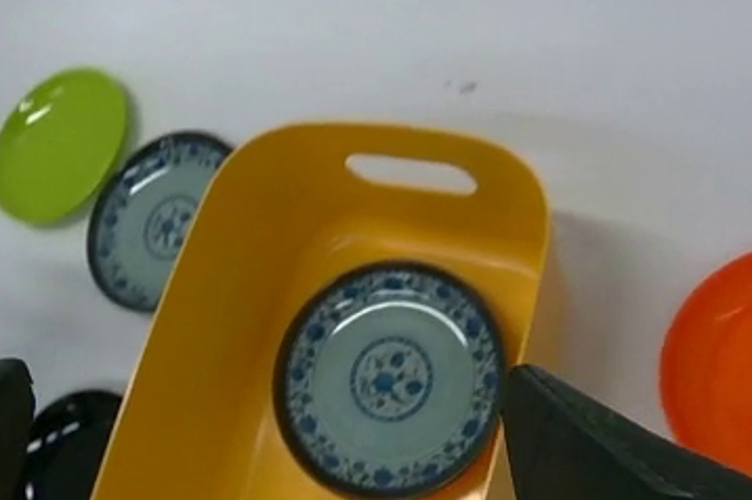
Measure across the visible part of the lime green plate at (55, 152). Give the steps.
True size ≈ 14.8 cm
Edge pixels: (7, 213), (108, 78)
Apparent size = √((108 − 7)² + (213 − 78)²) = 169 px
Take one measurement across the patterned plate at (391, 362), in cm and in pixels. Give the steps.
True size ≈ 14.4 cm
Edge pixels: (389, 263), (389, 498)
Apparent size = 498 − 263 = 235 px
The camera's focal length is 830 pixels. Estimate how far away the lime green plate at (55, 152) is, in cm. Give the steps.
Distance = focal length × true size ÷ apparent size = 830 × 14.8 ÷ 169 = 72.7 cm
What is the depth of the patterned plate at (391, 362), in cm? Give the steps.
Distance = focal length × true size ÷ apparent size = 830 × 14.4 ÷ 235 = 50.9 cm
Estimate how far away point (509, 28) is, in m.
0.570
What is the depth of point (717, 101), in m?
0.488
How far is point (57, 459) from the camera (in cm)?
60.9
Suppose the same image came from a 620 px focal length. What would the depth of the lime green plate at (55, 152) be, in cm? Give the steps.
Distance = focal length × true size ÷ apparent size = 620 × 14.8 ÷ 169 = 54.3 cm
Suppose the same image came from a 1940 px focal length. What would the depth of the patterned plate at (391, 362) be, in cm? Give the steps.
Distance = focal length × true size ÷ apparent size = 1940 × 14.4 ÷ 235 = 118.9 cm
